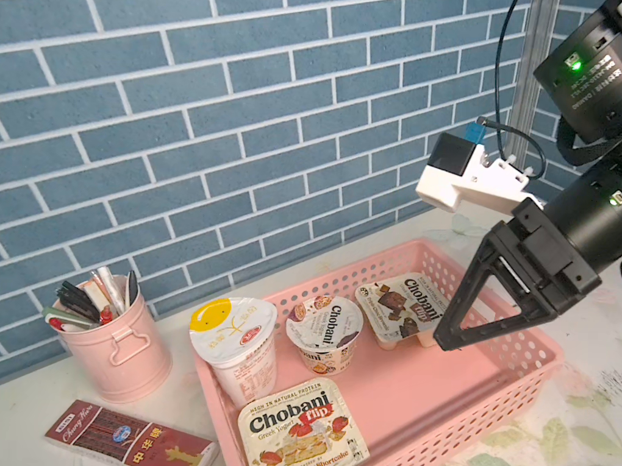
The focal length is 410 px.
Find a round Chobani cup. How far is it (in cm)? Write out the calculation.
Position in the image: (326, 320)
Endpoints: (309, 368), (333, 296)
Apparent span = sqrt((333 - 309)^2 + (368 - 296)^2) = 76 px
Actual span: about 9.0 cm
Depth = focal length * actual span / apparent span = 410 * 9.0 / 76 = 48.6 cm
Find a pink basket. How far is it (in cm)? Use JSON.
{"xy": [428, 399], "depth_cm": 47.8}
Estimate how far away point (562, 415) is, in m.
0.461
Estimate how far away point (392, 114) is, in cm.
68.2
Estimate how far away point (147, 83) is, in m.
0.484
